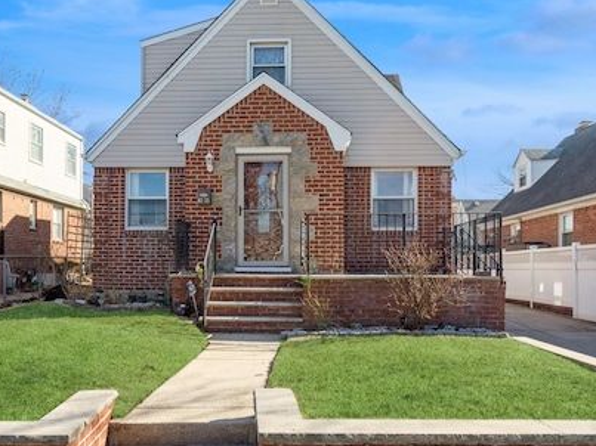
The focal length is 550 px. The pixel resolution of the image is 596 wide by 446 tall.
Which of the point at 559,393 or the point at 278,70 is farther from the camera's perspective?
the point at 278,70

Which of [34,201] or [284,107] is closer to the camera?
[284,107]

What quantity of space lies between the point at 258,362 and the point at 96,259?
7044 mm

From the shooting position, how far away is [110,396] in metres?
4.32

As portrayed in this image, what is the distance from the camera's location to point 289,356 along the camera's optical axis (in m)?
6.62

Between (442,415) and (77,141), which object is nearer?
(442,415)

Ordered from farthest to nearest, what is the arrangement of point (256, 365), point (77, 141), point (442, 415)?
point (77, 141) > point (256, 365) > point (442, 415)

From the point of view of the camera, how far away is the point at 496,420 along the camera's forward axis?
376cm

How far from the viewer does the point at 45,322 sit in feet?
26.6

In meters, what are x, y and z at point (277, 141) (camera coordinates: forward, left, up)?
(11.42, 0.44, 1.71)

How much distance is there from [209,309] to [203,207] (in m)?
2.84

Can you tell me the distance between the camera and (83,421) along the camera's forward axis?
3.58 meters

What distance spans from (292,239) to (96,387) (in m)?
6.82

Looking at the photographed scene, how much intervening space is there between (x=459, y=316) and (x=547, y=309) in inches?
275

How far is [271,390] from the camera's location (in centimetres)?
436

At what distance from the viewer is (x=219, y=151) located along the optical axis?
37.7 feet

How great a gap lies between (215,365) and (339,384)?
83.6 inches

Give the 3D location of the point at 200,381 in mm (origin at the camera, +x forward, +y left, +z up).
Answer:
(5766, 1031, -1672)

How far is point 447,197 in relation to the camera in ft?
40.7

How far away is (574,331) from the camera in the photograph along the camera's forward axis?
10945 mm

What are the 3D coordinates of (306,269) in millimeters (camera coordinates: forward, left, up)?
(10522, -160, -884)

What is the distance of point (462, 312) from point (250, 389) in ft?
16.9

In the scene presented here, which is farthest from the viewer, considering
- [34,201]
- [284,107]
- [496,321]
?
[34,201]
